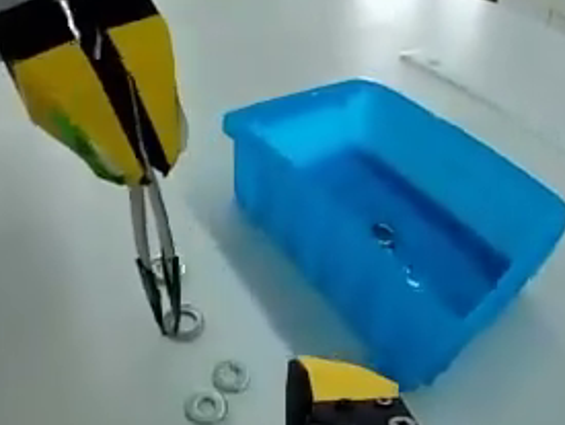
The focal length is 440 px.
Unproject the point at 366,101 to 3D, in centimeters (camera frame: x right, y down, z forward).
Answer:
(6.0, -7.2, 28.6)

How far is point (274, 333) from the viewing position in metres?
0.190

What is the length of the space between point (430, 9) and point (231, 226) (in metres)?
0.678

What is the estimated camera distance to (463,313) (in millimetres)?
205

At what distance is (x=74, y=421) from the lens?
5.57 inches

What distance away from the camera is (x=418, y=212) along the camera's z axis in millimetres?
261

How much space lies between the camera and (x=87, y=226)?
0.226m

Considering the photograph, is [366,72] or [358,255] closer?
[358,255]

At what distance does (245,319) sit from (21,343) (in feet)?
0.334

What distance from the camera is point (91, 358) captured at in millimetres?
165

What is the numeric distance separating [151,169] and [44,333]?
108 mm

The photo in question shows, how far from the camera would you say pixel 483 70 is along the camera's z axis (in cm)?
48.0

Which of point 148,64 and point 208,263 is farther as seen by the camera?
point 208,263

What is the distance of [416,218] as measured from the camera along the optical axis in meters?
0.257

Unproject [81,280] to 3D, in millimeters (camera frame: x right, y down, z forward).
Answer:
(-97, 35, 196)

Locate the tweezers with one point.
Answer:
(153,230)

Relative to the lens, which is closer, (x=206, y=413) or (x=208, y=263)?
(x=206, y=413)

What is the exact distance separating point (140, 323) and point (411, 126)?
19.7 centimetres
